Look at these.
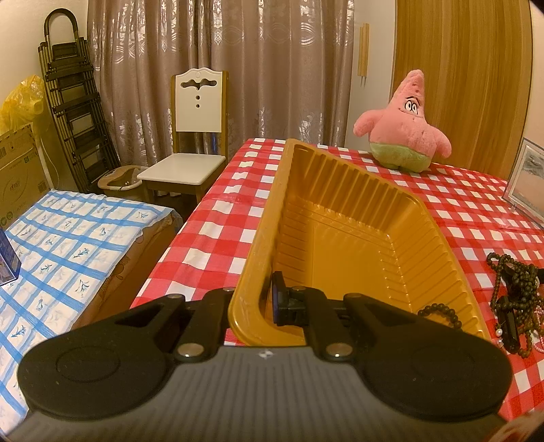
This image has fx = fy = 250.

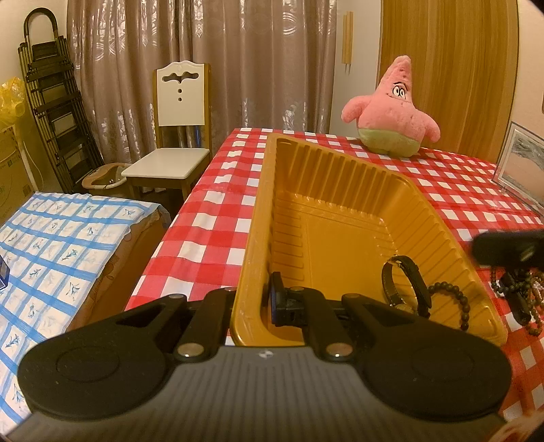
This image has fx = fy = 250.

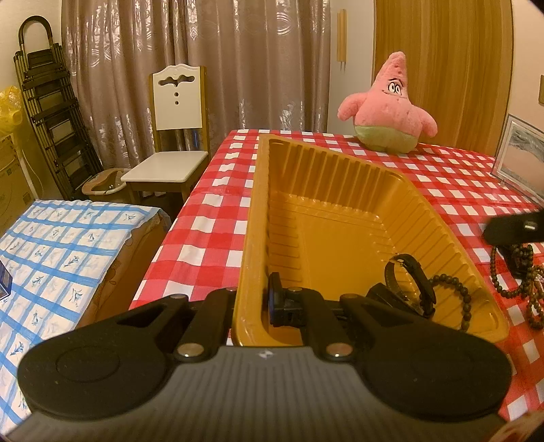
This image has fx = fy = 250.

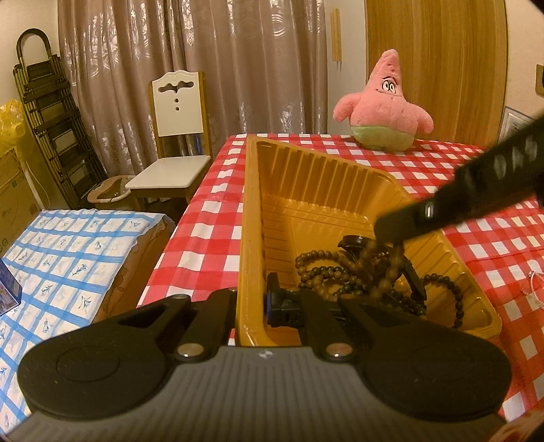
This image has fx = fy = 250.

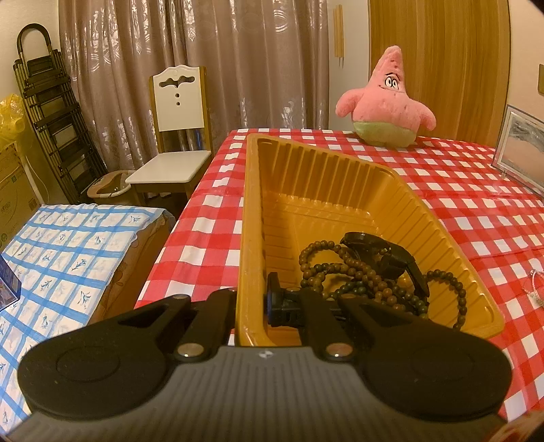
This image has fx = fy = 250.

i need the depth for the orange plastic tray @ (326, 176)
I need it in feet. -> 1.0
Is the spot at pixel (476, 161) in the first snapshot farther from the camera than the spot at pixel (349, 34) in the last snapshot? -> No.
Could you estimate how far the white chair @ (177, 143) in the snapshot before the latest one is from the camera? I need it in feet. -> 5.0
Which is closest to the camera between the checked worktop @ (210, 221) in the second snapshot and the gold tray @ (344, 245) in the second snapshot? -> gold tray
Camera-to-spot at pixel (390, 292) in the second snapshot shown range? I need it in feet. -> 0.7
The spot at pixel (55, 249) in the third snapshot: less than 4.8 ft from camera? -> Yes.
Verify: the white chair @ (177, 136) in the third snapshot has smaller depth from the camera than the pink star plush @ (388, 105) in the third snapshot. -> No.
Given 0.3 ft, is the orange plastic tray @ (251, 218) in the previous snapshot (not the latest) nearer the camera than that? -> No.
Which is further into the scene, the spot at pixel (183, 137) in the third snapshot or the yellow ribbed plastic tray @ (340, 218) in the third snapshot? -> spot at pixel (183, 137) in the third snapshot
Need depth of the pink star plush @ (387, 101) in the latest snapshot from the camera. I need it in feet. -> 1.5
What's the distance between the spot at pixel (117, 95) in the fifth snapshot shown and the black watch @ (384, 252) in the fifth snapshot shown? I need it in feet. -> 6.0
